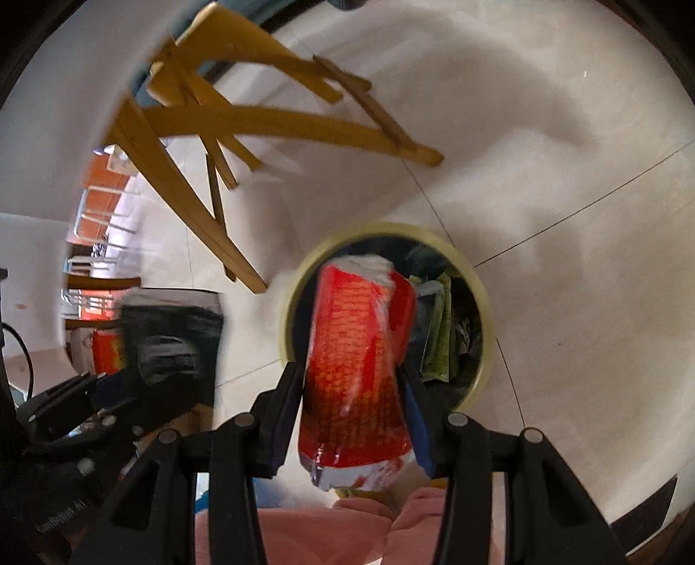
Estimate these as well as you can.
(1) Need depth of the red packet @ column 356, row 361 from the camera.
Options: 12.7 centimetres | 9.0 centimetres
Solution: 9.0 centimetres
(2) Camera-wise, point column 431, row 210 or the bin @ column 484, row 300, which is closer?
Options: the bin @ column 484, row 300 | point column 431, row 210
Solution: the bin @ column 484, row 300
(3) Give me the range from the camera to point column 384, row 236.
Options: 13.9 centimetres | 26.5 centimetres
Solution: 26.5 centimetres
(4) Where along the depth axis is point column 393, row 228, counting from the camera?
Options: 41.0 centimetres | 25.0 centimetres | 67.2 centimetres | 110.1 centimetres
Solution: 25.0 centimetres
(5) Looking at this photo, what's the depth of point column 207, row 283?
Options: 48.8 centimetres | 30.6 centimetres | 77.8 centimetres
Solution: 77.8 centimetres
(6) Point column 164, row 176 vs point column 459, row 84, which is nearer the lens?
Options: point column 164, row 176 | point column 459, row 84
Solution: point column 164, row 176
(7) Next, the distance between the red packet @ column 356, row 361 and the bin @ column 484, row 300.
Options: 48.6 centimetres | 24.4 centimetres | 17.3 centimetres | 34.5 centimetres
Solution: 17.3 centimetres
